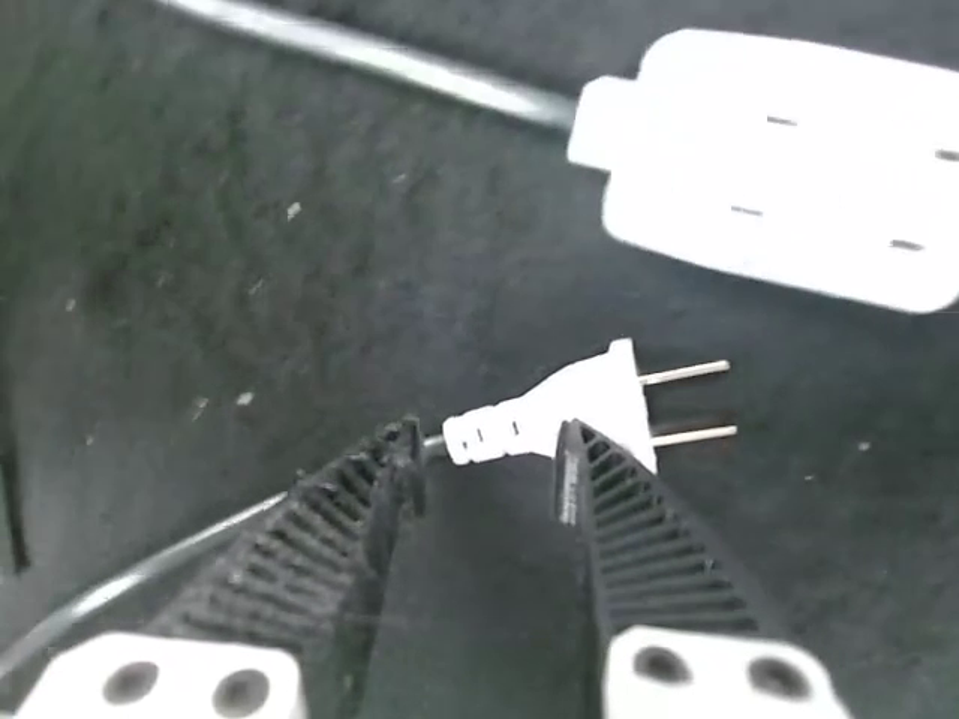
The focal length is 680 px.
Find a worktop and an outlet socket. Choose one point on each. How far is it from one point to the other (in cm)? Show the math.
Worktop: pixel (225, 225), depth ≈ 11.8 cm
Outlet socket: pixel (778, 164), depth ≈ 10.3 cm
Gap across the image ≈ 8.9 cm
Depth gap = 11.8 − 10.3 = 1.5 cm
Distance = √(gap across the image² + depth gap²) = √(8.9² + 1.5²) = 9.0 cm
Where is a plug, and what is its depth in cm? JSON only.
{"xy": [564, 414], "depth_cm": 12.5}
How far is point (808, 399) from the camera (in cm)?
11.8
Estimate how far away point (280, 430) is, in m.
0.133
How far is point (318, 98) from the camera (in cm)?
10.7
